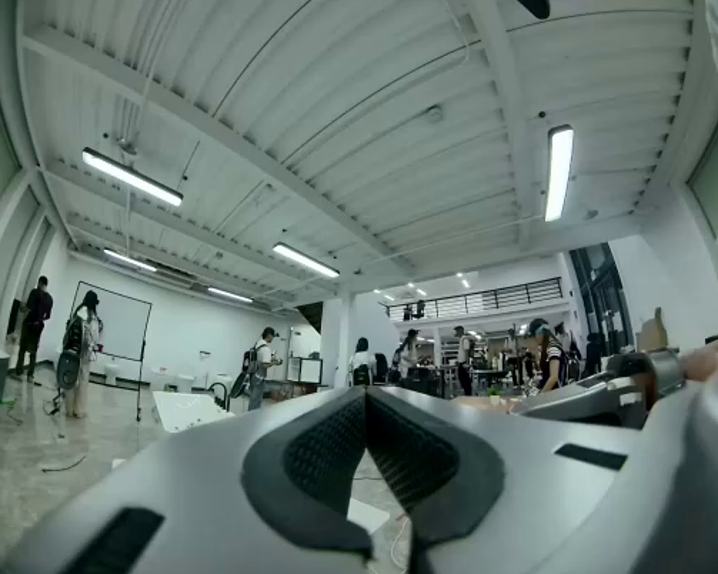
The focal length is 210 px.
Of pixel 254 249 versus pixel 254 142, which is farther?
pixel 254 249

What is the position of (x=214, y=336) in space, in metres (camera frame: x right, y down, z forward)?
(-3.910, 1.348, 5.190)

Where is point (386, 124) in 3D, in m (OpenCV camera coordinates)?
(0.226, -1.387, 1.572)

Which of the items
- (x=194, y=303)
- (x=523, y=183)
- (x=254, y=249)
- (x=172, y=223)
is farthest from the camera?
(x=194, y=303)

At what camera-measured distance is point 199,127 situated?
131.3cm

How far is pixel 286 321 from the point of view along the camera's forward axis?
594.5 centimetres

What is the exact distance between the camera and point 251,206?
8.637 feet

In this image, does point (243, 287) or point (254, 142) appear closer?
point (254, 142)

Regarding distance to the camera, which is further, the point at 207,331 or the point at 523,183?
the point at 207,331

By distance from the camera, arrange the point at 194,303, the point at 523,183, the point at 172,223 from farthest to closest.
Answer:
the point at 194,303 > the point at 172,223 > the point at 523,183

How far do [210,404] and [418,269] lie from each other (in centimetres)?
406.6

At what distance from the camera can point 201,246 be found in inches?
145.45

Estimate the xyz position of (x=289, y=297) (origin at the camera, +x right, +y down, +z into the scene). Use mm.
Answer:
(-1880, 291, 5650)

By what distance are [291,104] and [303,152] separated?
491mm

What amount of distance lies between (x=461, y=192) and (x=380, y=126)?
1252 mm

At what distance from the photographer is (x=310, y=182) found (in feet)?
7.355

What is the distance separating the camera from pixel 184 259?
13.869ft

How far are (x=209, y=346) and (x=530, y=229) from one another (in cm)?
747.4

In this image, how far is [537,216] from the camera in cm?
218.2

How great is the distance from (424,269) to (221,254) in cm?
411.4

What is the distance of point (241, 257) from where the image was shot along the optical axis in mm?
3682

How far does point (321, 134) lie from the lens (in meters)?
1.681

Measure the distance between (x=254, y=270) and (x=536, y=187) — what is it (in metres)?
5.363
